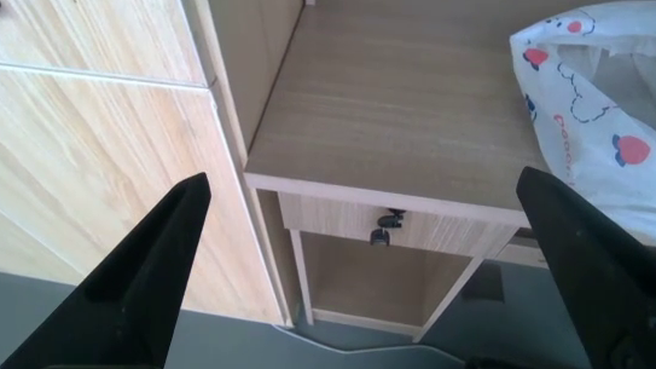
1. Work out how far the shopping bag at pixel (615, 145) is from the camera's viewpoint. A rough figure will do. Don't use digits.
three hundred fifty-eight millimetres
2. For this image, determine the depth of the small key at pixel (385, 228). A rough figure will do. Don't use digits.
four hundred seventy-one millimetres
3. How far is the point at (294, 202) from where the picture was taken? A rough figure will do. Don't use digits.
four hundred ninety-nine millimetres
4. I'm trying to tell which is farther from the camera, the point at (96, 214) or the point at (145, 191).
the point at (96, 214)
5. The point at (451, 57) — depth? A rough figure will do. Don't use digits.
five hundred fifty-nine millimetres
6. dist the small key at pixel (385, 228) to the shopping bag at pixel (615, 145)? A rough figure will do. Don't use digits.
two hundred thirty-seven millimetres
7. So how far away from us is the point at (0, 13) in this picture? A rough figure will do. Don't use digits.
three hundred twenty-three millimetres
